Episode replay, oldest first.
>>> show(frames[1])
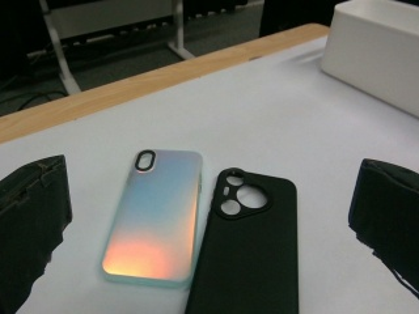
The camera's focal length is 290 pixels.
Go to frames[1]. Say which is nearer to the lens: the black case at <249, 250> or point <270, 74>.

the black case at <249, 250>

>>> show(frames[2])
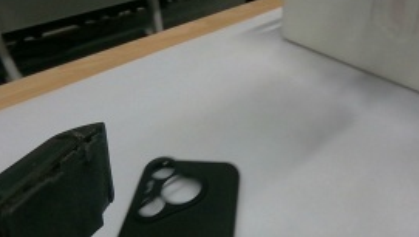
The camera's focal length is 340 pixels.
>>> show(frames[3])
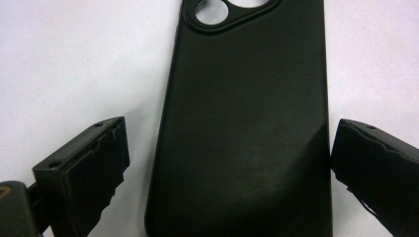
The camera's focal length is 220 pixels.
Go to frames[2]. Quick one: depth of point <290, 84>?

38.0 cm

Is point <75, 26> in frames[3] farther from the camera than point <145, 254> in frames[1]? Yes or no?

no

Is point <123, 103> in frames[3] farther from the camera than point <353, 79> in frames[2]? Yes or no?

no

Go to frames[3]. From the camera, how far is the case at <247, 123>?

9.7 cm

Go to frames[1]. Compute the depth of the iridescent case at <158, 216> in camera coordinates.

25.3 cm

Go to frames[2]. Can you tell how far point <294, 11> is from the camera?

42.9 cm

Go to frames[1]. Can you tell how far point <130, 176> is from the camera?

28.4 cm

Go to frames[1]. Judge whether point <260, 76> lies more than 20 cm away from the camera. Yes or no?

yes

